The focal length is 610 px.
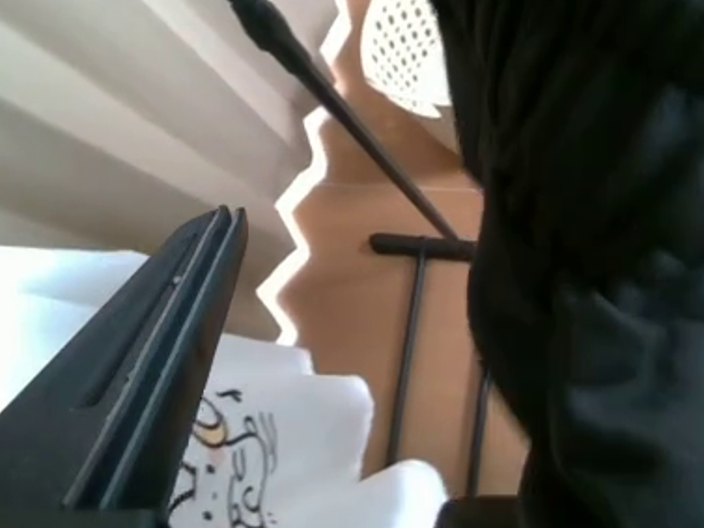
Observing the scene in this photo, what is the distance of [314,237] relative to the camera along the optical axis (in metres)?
1.250

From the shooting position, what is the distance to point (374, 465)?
1.089 meters

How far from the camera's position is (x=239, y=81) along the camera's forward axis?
93.6 centimetres

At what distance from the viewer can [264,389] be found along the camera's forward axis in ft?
2.086

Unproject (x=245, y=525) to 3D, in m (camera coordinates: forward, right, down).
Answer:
(0.538, -0.089, 0.224)

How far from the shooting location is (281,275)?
1224 mm

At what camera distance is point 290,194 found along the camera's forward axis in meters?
1.164

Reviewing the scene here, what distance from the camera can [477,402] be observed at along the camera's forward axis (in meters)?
1.044

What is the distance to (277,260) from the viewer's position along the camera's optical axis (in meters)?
1.209

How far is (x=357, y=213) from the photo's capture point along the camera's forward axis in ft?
4.075
